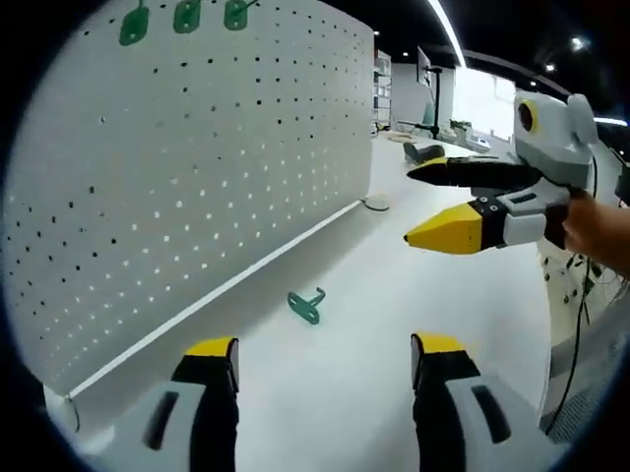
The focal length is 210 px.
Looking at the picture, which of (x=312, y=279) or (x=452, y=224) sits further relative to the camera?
(x=312, y=279)

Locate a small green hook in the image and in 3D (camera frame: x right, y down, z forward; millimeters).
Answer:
(308,304), at (-13, 62, 198)

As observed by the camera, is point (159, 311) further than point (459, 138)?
No

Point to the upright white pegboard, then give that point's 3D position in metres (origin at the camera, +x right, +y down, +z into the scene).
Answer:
[197,167], at (-0.115, -0.068, 0.158)

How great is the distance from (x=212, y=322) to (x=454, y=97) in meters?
5.66

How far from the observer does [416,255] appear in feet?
0.94

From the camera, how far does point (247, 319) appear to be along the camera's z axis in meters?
0.21

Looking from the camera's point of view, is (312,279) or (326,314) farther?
(312,279)

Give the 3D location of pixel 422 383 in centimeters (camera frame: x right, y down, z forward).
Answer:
(4.5, 6.3, 6.8)

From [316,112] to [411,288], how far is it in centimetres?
25.7

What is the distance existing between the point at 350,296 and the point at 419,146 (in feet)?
3.77

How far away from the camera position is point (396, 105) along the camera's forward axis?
3994mm

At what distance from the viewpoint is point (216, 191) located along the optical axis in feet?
0.60

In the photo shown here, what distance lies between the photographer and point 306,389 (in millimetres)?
147

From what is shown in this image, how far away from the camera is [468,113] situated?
3323mm

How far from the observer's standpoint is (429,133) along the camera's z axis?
1649mm

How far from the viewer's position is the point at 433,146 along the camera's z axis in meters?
0.65

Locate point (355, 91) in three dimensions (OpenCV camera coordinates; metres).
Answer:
(0.055, -0.241, 0.270)

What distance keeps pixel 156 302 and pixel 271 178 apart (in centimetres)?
19.6

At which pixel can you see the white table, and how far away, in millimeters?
[325,413], 129 millimeters
